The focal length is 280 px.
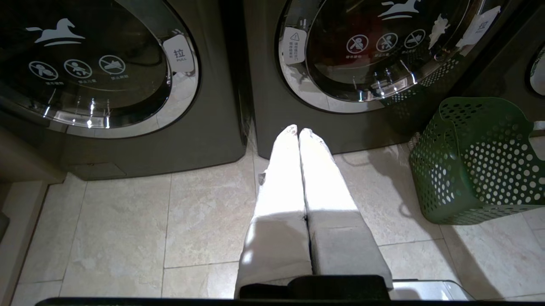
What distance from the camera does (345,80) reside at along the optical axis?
79.9 cm

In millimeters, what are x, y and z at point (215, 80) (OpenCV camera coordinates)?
(-141, -192, 754)

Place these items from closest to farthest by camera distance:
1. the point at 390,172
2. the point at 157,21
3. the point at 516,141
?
the point at 157,21 < the point at 516,141 < the point at 390,172

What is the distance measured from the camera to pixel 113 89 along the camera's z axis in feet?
2.368

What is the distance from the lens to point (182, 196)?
1.086 metres

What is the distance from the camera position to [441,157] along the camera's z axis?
2.838 ft

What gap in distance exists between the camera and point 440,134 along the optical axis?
2.865 feet

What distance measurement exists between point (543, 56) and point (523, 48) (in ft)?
0.230

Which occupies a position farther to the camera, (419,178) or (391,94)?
(419,178)

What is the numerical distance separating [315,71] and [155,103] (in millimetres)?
443

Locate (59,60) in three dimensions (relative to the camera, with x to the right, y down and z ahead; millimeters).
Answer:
(-458, -204, 623)

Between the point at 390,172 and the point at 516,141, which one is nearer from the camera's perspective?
the point at 516,141

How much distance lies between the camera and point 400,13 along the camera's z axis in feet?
2.052

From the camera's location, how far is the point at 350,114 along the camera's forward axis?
0.919m

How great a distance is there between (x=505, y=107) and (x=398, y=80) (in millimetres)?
409

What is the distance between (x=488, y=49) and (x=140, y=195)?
1.249 meters

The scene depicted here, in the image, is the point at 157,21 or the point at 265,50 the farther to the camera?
the point at 265,50

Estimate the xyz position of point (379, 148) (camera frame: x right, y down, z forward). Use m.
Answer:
(0.463, -0.017, 1.168)

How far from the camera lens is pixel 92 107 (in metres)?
0.759

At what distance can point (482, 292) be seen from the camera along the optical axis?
88.6 centimetres

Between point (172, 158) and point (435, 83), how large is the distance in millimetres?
911

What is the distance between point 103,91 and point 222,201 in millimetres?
550

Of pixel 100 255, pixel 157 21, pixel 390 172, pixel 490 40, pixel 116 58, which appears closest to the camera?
pixel 157 21
